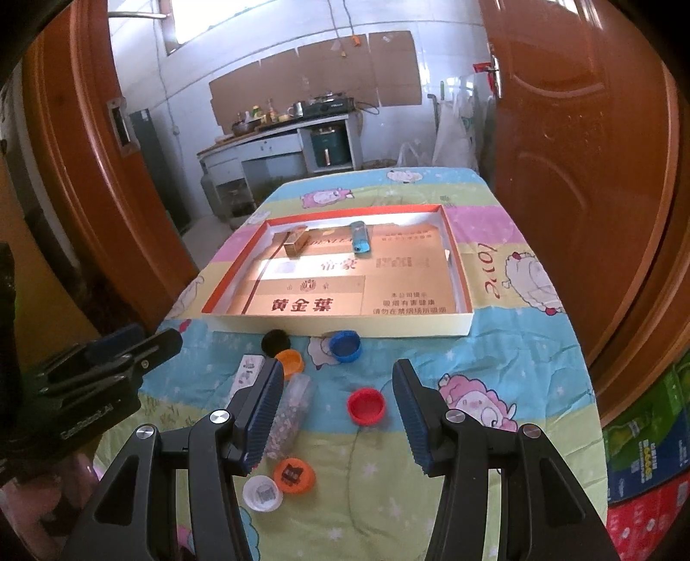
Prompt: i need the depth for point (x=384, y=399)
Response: ~0.211 m

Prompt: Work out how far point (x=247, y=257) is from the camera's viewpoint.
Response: ~0.393 m

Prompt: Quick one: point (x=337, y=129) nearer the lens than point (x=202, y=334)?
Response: no

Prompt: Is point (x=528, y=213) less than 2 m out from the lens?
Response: yes

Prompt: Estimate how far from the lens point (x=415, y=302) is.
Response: ~0.283 m

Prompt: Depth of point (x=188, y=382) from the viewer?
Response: ~0.256 m

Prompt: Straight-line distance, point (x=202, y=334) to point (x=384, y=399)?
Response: ~0.240 m

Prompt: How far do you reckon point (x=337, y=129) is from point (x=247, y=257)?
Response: ~1.578 m

